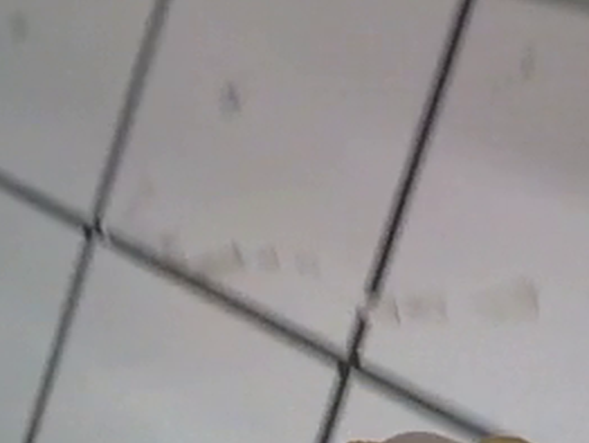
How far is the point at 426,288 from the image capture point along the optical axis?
208mm

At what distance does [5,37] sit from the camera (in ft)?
1.025

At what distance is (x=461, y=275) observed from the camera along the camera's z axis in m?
0.203

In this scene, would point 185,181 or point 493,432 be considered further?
point 185,181

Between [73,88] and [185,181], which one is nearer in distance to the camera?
[185,181]

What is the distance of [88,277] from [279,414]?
0.081m

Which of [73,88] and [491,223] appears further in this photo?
[73,88]

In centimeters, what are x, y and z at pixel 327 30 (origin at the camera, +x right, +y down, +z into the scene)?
(0.9, -5.0, 23.1)

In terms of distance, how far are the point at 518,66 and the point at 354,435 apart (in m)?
0.097

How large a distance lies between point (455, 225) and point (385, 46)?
4.9 centimetres

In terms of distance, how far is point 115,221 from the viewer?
0.898 feet

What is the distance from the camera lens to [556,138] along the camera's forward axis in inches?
7.50

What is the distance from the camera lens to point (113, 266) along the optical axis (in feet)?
0.896

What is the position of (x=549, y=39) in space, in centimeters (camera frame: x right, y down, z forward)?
(5.7, -4.1, 19.3)

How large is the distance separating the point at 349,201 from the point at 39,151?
0.399ft

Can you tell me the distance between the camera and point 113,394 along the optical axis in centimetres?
26.9

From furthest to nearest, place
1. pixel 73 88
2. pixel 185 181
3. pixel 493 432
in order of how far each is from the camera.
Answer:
pixel 73 88 → pixel 185 181 → pixel 493 432

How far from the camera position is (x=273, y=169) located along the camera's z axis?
0.783 ft

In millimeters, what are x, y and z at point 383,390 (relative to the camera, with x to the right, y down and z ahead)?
(22, 40, 214)

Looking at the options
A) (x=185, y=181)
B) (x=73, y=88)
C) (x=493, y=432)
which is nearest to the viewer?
(x=493, y=432)

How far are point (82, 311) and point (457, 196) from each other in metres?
0.130

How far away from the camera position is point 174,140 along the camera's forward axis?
26.1cm

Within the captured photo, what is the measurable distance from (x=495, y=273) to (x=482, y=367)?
0.021m
